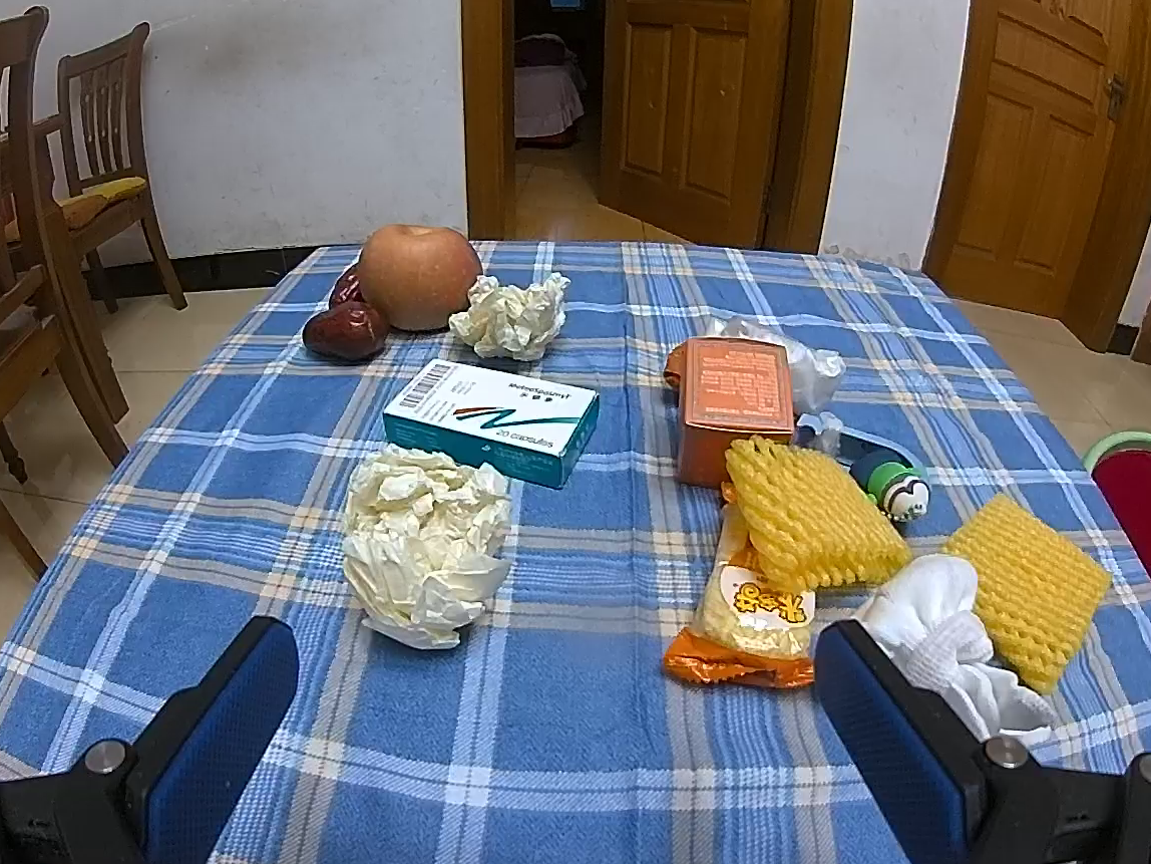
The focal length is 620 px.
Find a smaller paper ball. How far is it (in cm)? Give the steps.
Location: (511, 316)
Edge pixels: (463, 311), (564, 319)
Apparent size = sqrt((564 - 463)**2 + (319 - 311)**2) = 101 px
Physical size ~ 5.5 cm
Distance = focal length * physical size / apparent size = 620 * 5.5 / 101 = 33.8 cm
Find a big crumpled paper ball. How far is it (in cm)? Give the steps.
Location: (426, 545)
Edge pixels: (342, 536), (509, 566)
Apparent size = sqrt((509 - 342)**2 + (566 - 536)**2) = 170 px
Physical size ~ 5.5 cm
Distance = focal length * physical size / apparent size = 620 * 5.5 / 170 = 20.1 cm
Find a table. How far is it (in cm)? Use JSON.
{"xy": [569, 796], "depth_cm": 16.0}
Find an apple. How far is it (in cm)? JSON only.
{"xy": [419, 276], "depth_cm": 33.7}
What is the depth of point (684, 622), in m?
0.211
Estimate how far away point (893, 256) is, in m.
1.565
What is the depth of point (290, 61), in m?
1.303
